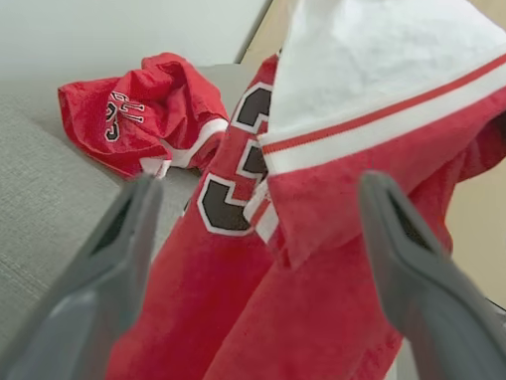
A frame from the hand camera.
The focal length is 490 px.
| the garment @ (142,119) distance to camera | 17.9 inches |
| the garment @ (142,119) width across | 5.7 inches |
